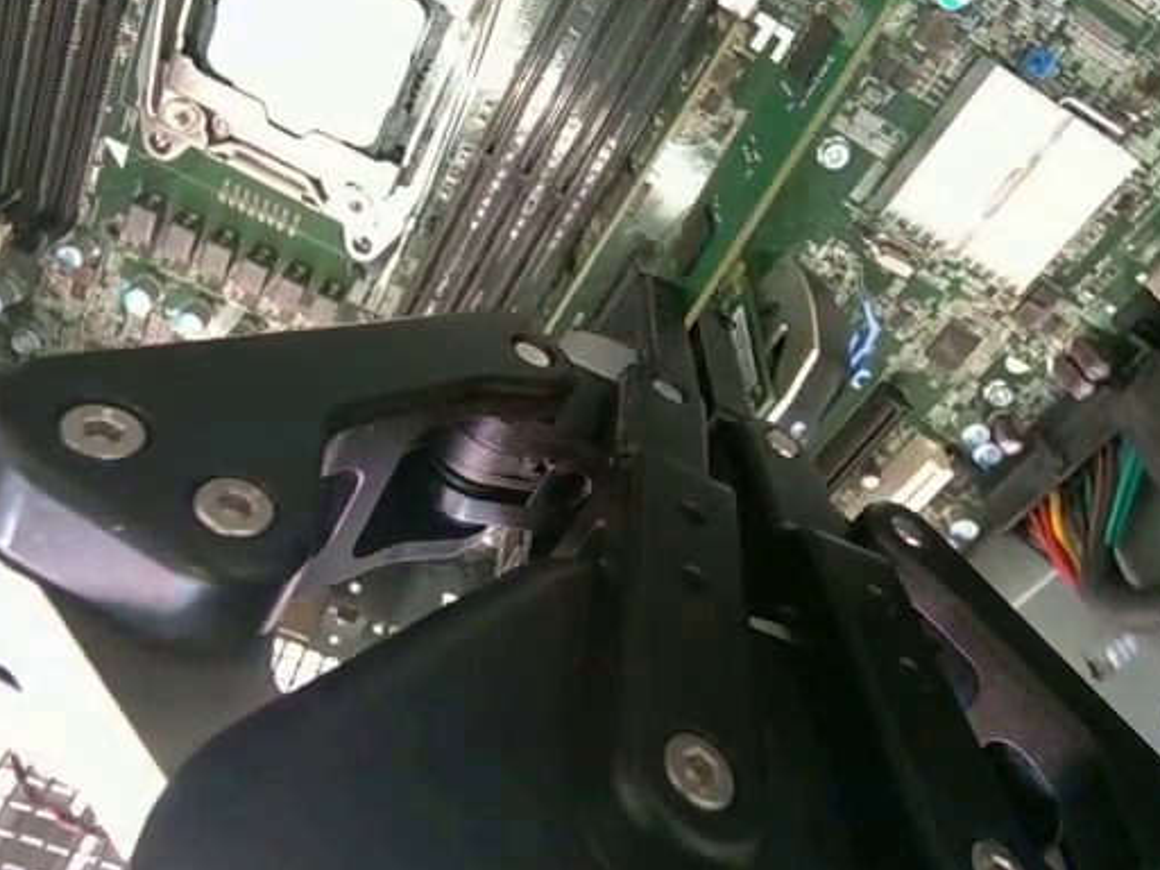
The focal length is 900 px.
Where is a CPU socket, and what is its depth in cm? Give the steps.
Position in the image: (334, 10)
Endpoints: (151, 5), (483, 79)
Apparent span = sqrt((483 - 151)**2 + (79 - 5)**2) = 340 px
Actual span ~ 7.9 cm
Depth = focal length * actual span / apparent span = 900 * 7.9 / 340 = 20.9 cm
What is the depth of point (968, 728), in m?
0.081
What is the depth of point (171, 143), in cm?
22.8
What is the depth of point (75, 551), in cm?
6.9
